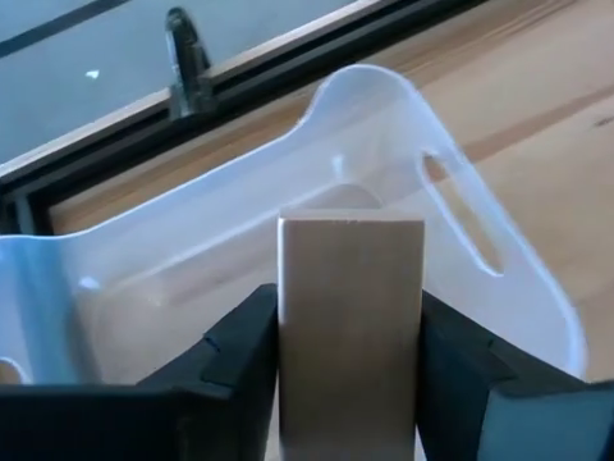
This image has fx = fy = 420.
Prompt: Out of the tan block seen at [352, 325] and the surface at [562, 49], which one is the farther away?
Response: The surface at [562, 49].

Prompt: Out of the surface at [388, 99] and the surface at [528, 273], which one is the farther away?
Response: The surface at [388, 99].

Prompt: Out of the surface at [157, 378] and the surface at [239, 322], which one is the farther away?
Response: The surface at [239, 322].

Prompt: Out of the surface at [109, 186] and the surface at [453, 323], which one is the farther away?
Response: The surface at [109, 186].

